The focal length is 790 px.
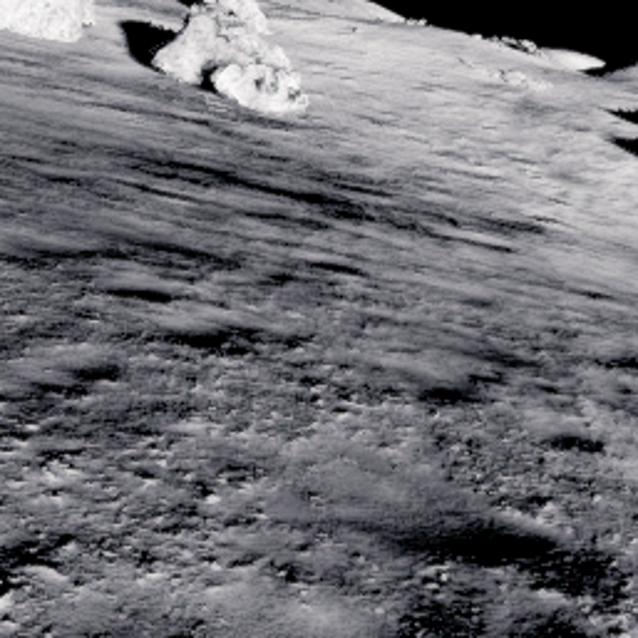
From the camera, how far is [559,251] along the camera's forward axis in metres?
18.3

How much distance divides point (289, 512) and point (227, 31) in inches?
968

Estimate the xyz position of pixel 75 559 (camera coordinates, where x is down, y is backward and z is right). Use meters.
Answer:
(1.03, -3.77, -1.05)

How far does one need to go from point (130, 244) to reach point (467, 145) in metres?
24.6

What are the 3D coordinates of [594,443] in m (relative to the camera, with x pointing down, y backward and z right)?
(1.06, -6.94, 2.43)

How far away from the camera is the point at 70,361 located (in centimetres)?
577

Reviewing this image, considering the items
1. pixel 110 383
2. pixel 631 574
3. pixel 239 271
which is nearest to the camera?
pixel 631 574

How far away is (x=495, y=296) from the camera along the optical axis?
38.7ft

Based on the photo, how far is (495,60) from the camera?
49.8 metres

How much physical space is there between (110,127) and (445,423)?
12982mm

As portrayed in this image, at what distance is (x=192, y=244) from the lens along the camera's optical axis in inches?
392

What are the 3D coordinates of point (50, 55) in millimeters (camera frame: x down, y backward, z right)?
(-8298, -24744, -8256)

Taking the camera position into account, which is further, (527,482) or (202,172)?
(202,172)

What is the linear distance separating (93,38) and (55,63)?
6985 mm

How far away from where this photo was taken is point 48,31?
2737 centimetres

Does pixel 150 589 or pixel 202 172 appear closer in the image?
pixel 150 589

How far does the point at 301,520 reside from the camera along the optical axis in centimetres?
457

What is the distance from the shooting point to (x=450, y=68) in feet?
148

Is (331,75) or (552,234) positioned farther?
(331,75)

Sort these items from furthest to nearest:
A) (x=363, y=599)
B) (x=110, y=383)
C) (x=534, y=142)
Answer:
(x=534, y=142) → (x=110, y=383) → (x=363, y=599)

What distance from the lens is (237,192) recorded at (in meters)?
14.3

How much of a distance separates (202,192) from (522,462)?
8.75 m

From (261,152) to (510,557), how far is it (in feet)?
52.9
